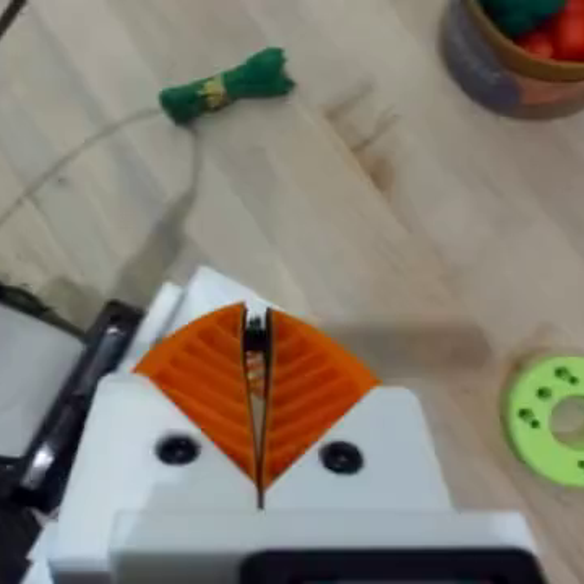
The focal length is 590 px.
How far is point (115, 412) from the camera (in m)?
0.145
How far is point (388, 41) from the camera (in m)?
0.454
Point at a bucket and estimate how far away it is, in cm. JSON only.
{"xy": [526, 86], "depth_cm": 38.5}
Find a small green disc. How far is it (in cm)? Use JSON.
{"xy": [581, 459], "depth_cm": 41.1}
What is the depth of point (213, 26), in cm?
46.6
